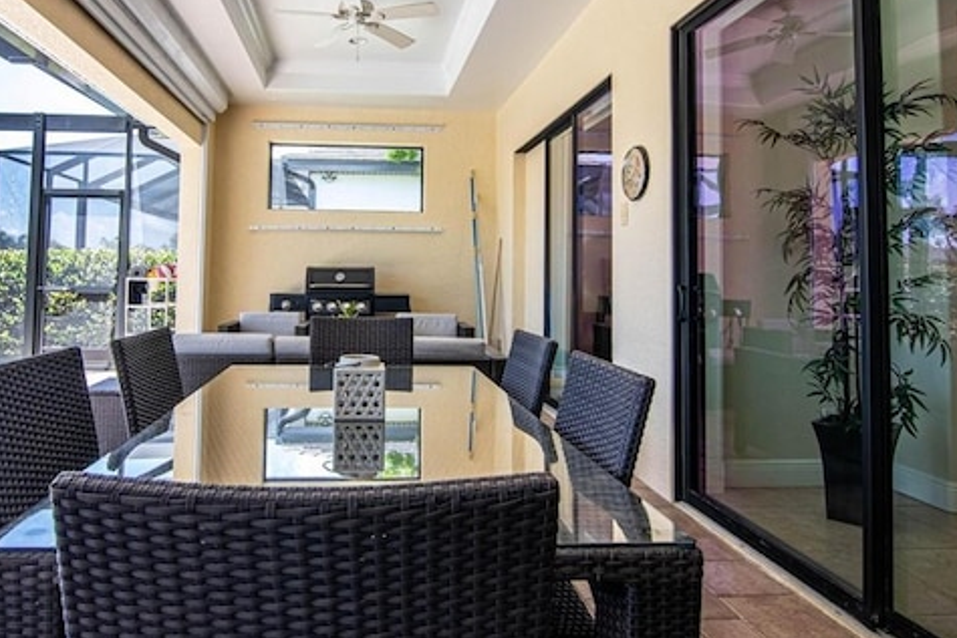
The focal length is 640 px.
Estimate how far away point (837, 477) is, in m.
2.260
